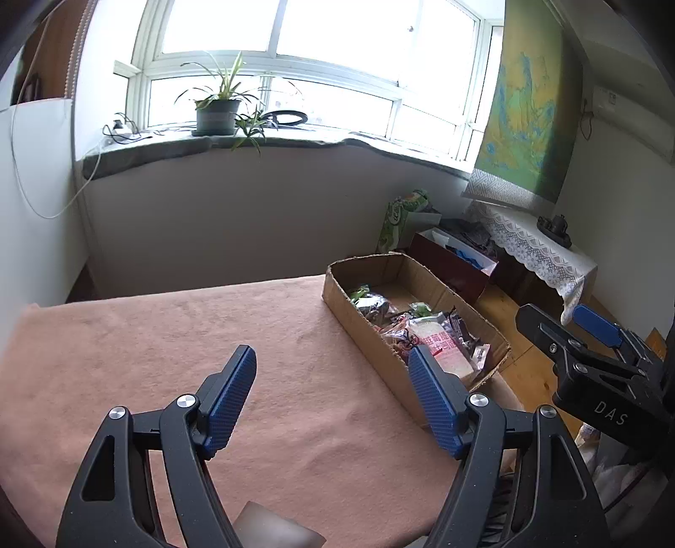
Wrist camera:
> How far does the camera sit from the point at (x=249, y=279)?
914 mm.
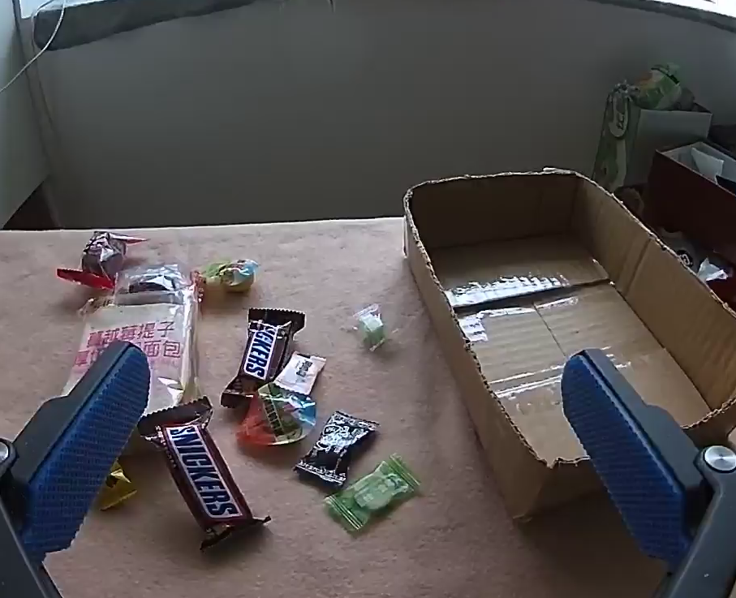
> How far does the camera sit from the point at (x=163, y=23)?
677 mm.
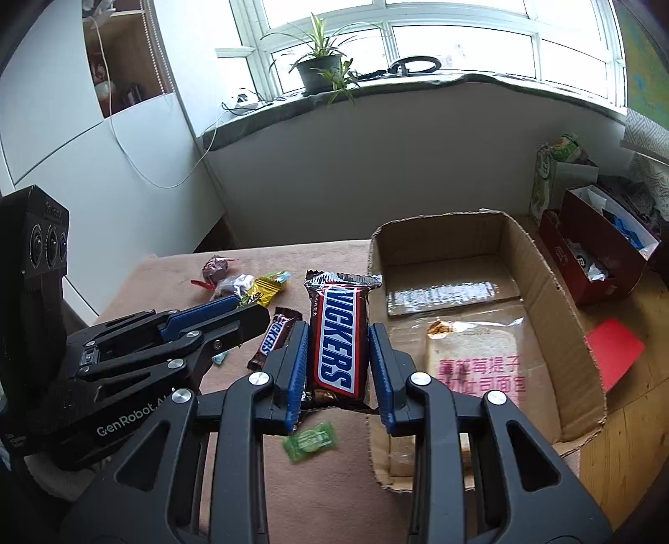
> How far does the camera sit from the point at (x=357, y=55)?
1041 mm.
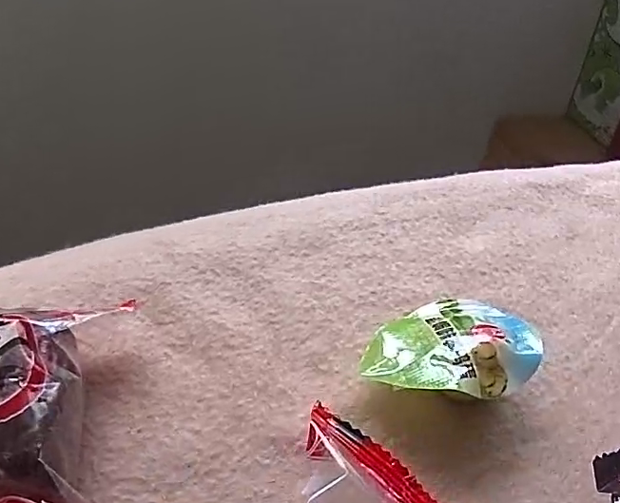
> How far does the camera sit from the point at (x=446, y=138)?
828 mm.
